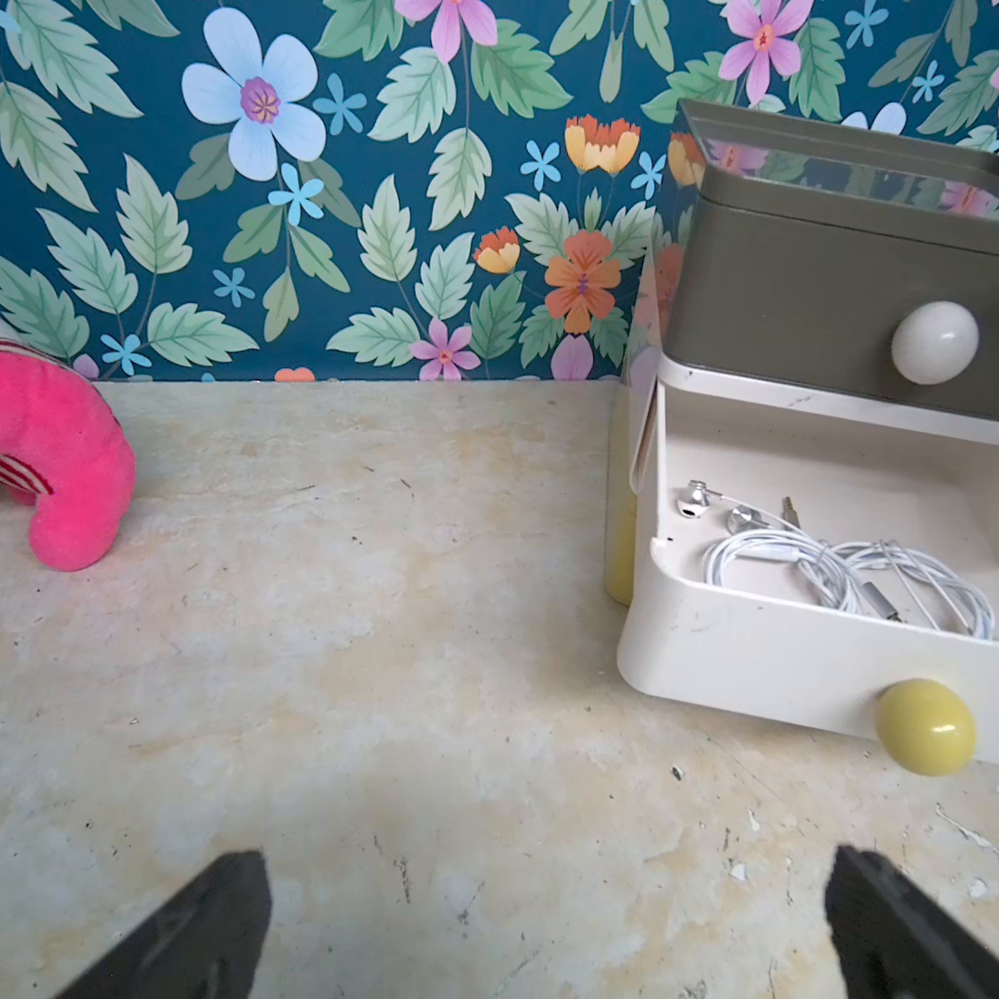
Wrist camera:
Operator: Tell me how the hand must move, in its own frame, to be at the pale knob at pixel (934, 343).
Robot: The hand-frame displacement from the fingertips to the pale knob at pixel (934, 343) is 14.2 centimeters to the right, 4.8 centimeters up and 17.2 centimeters forward.
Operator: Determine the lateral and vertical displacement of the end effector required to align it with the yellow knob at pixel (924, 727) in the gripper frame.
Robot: It's 11.6 centimeters to the right and 4.7 centimeters down.
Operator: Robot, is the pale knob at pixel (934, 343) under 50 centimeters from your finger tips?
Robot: Yes.
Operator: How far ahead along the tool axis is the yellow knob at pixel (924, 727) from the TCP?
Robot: Roughly 8.2 centimeters.
